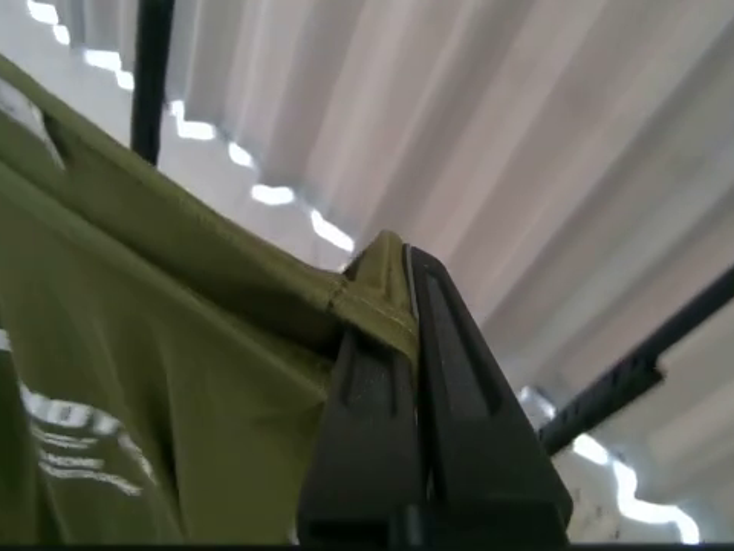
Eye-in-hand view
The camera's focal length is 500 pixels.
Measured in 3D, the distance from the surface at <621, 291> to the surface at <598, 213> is 18.4 cm.
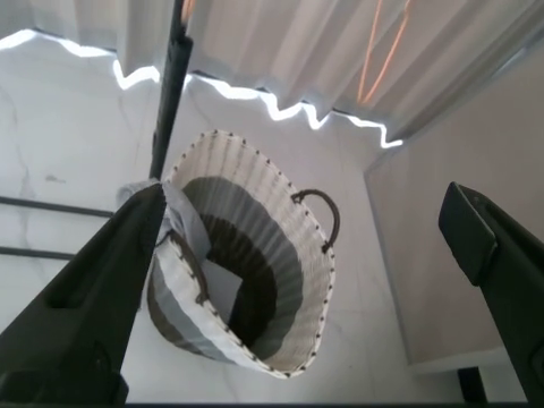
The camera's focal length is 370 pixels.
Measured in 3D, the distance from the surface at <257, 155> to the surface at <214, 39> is 68.7 cm.
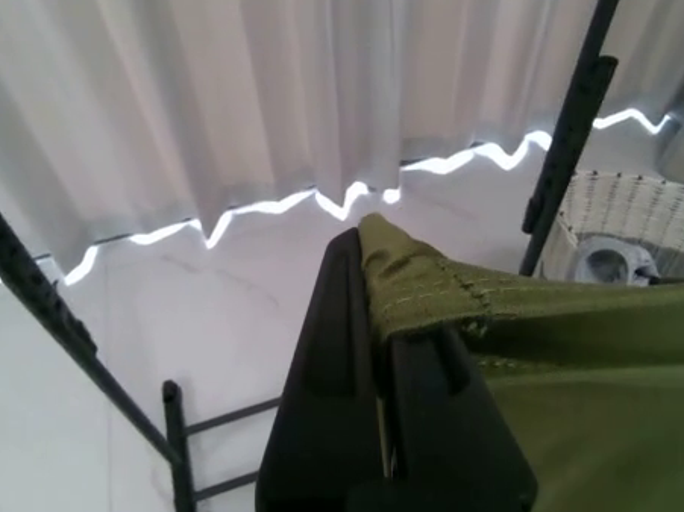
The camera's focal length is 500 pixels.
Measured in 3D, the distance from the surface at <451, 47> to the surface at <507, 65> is 22.0 cm.
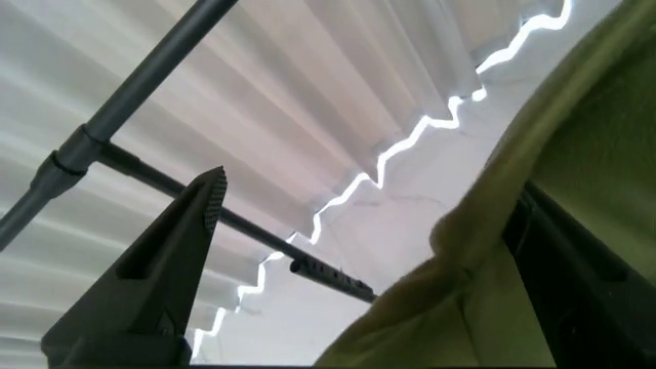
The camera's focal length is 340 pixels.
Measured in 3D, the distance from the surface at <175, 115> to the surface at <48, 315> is 93.1 cm.
